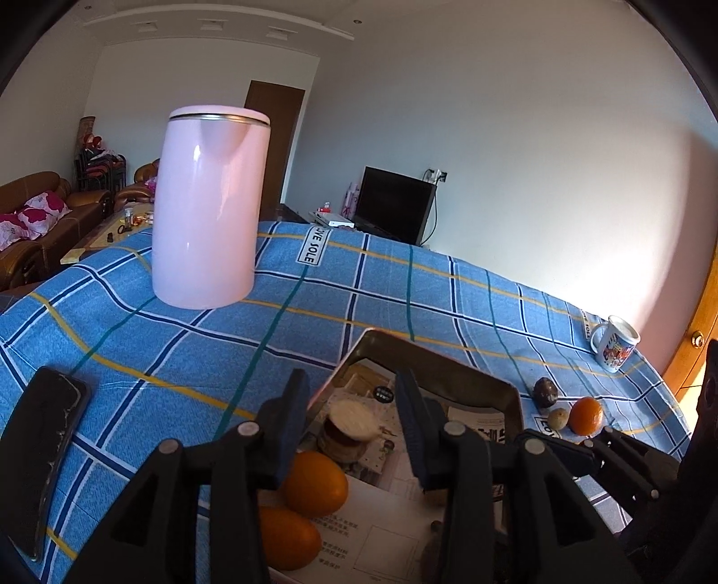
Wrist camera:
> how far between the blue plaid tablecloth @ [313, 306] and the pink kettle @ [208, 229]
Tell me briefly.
Best guess: 155 mm.
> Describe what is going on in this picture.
A black gripper is held over a tray on a cloth-covered table, with several objects around it and a living room behind.
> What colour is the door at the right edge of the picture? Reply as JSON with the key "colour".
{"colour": "orange-brown"}
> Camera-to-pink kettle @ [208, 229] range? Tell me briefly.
About 242 mm.
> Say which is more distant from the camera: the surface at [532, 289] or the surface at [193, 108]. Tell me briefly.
The surface at [532, 289] is the more distant one.
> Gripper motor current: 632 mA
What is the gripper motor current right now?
632 mA
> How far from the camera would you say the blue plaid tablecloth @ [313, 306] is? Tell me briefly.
It's roughly 335 mm from the lens.
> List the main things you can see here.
Kettle, tray, oranges, phone, mug, television, sofa, tablecloth
